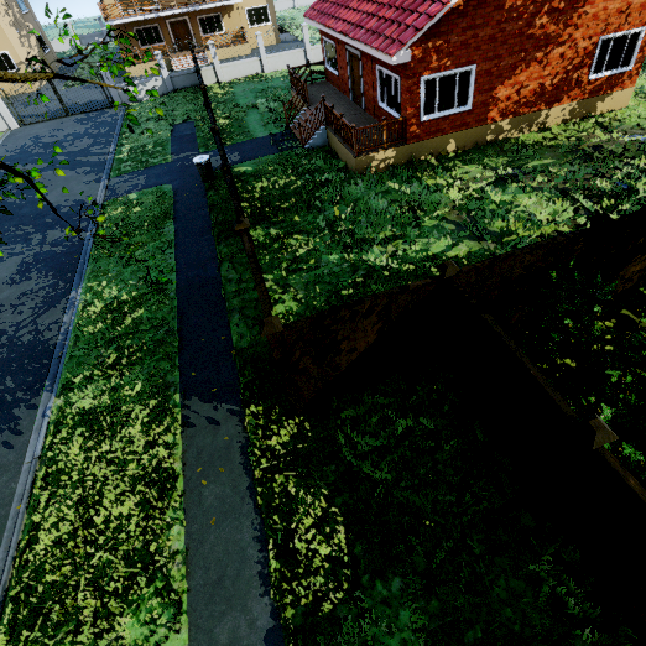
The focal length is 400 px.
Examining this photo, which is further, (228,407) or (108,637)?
(228,407)

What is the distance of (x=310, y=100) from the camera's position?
1835 centimetres

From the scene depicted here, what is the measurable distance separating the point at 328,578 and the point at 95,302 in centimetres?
935

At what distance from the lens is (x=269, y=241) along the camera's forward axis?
12.0 metres

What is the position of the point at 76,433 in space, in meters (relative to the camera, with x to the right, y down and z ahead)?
(-4.94, 2.18, 8.45)

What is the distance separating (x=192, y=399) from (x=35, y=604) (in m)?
3.69

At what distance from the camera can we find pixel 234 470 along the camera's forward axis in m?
7.34

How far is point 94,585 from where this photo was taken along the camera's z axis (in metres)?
6.53

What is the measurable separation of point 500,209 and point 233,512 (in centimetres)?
1054

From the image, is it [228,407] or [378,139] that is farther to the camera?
[378,139]

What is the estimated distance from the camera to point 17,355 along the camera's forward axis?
34.3 feet

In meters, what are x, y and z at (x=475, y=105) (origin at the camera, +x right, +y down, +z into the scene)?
(5.48, -7.78, 13.34)

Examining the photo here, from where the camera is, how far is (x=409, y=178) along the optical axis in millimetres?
13446

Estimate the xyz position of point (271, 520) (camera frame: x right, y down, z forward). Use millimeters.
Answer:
(-801, 3142, 6675)

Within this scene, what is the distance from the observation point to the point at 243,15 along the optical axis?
104ft

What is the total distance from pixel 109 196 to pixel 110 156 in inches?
186

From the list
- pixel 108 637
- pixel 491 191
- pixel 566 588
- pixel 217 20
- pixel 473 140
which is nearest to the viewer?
pixel 566 588

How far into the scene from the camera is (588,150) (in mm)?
13102

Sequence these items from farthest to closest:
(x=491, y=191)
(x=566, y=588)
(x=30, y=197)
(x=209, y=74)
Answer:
(x=209, y=74) → (x=30, y=197) → (x=491, y=191) → (x=566, y=588)

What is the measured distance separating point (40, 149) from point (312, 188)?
17.3 m

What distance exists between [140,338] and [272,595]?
21.7 feet

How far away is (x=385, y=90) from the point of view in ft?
45.7

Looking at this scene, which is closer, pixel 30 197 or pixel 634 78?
pixel 634 78
